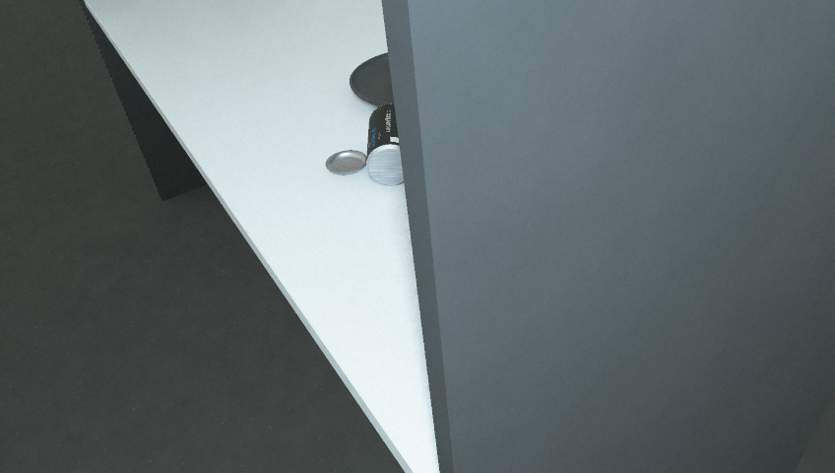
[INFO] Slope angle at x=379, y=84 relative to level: 0 degrees
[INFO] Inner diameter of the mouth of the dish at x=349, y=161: 56 mm
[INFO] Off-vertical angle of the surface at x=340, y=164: 88 degrees
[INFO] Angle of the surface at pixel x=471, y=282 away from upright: 0 degrees
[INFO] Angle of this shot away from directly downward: 51 degrees
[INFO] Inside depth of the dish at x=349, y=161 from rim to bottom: 7 mm
